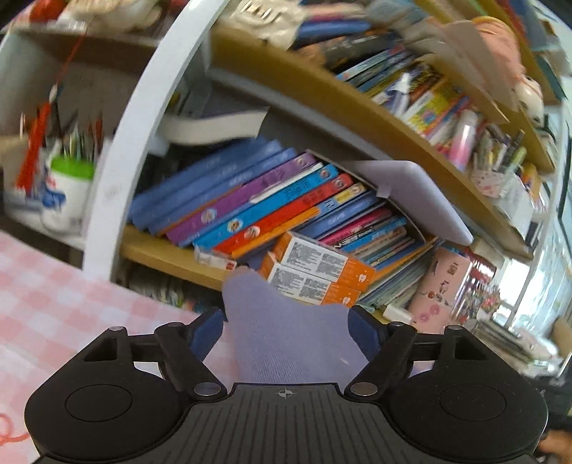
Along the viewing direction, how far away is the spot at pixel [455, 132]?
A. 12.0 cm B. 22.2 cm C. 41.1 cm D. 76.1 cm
C
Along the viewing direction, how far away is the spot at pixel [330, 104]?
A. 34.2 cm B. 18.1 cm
A
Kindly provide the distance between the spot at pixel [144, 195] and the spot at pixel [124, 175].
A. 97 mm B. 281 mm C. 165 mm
A
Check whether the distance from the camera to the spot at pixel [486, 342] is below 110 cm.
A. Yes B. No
A
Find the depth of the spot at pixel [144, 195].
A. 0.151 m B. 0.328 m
B
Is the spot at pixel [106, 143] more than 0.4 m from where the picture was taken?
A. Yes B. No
B
